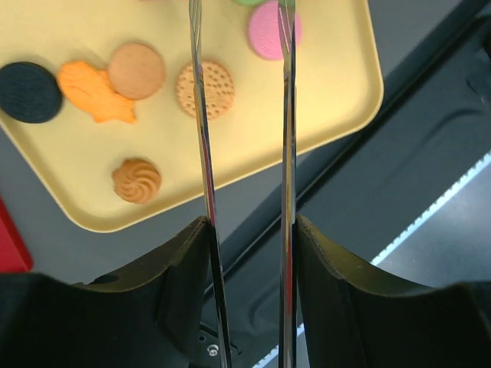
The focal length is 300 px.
Between the round tan cookie seen at [135, 69] and the tray seen at [74, 152], the one closer to the gripper's fingertips is the round tan cookie.
Horizontally, the orange swirl seen at [136, 179] falls on this side of the gripper in the photo: left
The pink cookie seen at [263, 23], compared to the orange swirl seen at [136, 179], appears on the right side in the image.
The way the pink cookie seen at [263, 23] must go, vertically in the frame, to land at the orange swirl seen at [136, 179] is down.
